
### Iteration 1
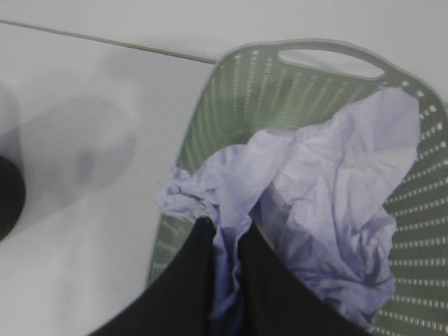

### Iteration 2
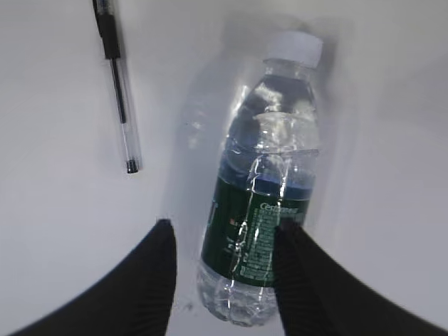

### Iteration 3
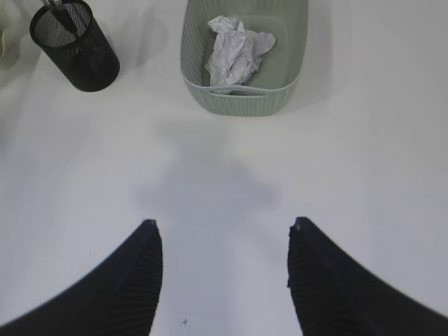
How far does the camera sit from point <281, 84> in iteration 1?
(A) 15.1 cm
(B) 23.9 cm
B


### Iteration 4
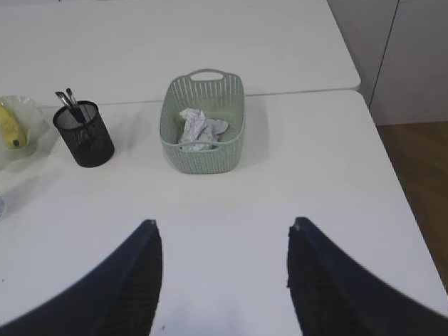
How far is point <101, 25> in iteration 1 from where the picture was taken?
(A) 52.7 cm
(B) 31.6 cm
B

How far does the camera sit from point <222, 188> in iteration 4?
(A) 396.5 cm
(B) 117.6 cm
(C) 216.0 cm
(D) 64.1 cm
D

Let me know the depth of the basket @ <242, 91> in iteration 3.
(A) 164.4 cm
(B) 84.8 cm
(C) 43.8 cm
C

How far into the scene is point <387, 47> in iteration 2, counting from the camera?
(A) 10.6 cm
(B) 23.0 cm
B

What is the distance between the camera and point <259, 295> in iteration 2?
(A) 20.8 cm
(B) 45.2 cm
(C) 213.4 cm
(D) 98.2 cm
A

